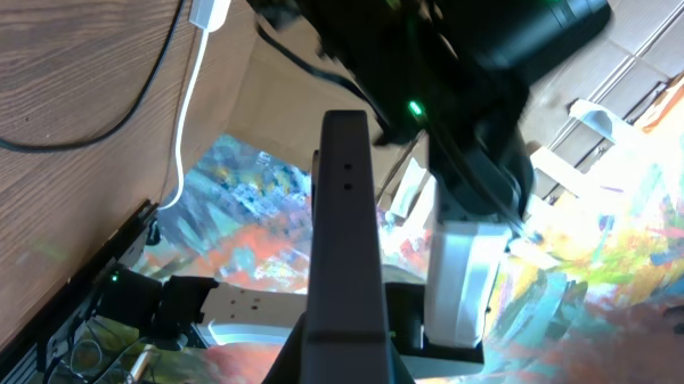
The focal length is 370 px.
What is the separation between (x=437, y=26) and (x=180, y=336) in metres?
0.42

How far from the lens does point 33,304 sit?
0.37m

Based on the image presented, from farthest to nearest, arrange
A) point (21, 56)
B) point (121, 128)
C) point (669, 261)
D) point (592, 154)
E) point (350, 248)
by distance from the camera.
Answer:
point (669, 261), point (592, 154), point (121, 128), point (21, 56), point (350, 248)

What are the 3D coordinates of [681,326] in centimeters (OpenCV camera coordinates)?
(111.8, 44.3, 119.2)

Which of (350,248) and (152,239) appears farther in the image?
(152,239)

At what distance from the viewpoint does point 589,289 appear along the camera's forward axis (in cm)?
115.6

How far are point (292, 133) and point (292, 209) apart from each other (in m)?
0.23

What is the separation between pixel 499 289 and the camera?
119.2 centimetres

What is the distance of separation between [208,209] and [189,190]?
73 millimetres

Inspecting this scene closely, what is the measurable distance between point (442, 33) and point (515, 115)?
6.2 centimetres

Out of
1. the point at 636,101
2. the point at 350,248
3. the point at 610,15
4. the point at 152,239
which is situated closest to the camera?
the point at 350,248

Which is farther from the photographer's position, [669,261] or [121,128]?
[669,261]

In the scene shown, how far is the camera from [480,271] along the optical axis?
0.30 metres

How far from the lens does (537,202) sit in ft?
3.28

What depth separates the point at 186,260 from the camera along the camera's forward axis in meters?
1.19

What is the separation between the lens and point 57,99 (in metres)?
0.27

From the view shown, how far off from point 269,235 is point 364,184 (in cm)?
105.1

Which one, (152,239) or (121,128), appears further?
(152,239)

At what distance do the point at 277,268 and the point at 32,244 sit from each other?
2.909ft

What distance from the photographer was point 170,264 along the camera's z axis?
1.20 meters

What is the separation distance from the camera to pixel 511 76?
200 mm

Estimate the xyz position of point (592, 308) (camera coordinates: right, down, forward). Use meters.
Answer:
(0.826, 0.384, 1.198)

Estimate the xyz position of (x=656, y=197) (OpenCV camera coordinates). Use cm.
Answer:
(82.9, 1.5, 95.9)
